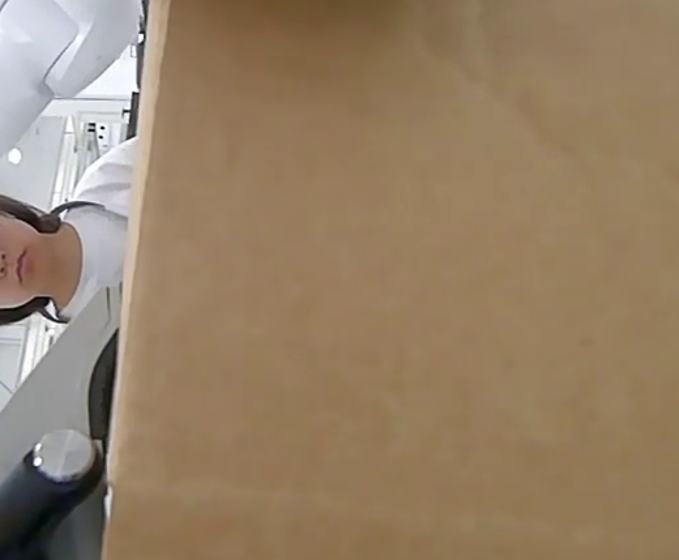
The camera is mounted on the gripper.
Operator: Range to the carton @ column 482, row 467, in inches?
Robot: 2.5 in.
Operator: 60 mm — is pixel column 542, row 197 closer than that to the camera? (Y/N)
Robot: N.
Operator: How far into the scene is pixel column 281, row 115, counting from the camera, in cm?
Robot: 8.1 cm.
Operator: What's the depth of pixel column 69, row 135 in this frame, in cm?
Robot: 490.8 cm.
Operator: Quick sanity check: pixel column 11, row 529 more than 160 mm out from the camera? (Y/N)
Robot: N.
